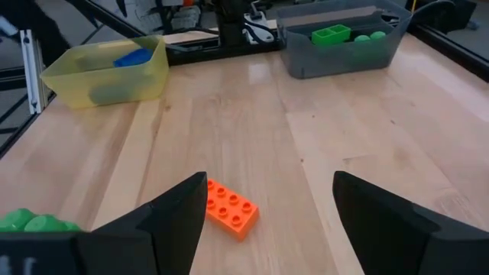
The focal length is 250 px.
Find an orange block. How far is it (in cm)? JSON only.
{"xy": [228, 208], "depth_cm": 23.1}
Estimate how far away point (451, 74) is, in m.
0.377
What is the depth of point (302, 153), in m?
0.295
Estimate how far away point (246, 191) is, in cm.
26.5
